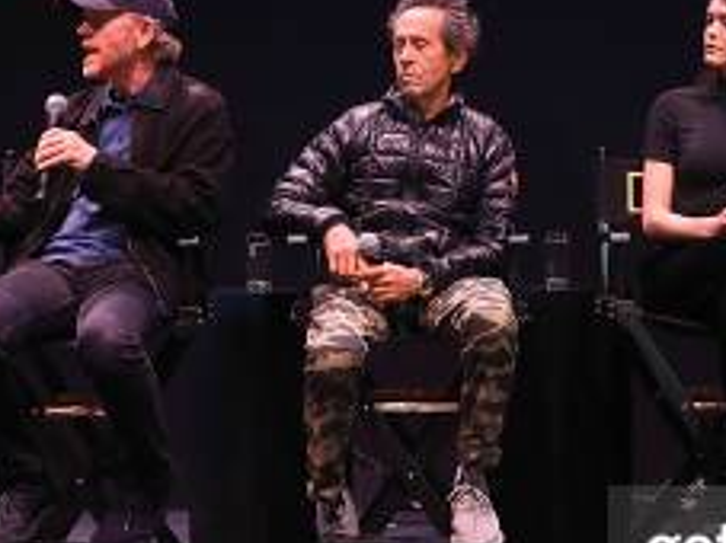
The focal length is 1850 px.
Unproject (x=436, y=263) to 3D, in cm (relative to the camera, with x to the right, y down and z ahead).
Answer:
(17, -2, 439)

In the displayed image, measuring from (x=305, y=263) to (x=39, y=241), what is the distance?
1.93 metres

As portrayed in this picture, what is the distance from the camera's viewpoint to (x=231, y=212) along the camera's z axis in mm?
6316

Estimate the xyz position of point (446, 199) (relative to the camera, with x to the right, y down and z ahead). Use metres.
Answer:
(0.20, -0.17, 4.51)

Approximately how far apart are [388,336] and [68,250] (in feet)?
2.73

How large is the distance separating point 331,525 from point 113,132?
3.79 ft

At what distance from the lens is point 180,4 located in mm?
6235

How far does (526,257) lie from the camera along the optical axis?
6.47 metres

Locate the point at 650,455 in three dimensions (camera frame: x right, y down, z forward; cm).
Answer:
(98, 63, 627)

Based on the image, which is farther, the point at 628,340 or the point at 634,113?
the point at 634,113

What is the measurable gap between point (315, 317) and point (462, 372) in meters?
0.36

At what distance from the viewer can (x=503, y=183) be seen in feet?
14.9

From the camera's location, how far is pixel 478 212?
4.54 meters

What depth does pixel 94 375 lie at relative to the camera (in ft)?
13.6

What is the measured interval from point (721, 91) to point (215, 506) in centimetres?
164

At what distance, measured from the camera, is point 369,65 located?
20.5 feet

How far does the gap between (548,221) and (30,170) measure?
82.5 inches

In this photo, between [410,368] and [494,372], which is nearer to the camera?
[494,372]

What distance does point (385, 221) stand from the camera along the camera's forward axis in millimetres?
4528

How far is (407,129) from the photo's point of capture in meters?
4.56
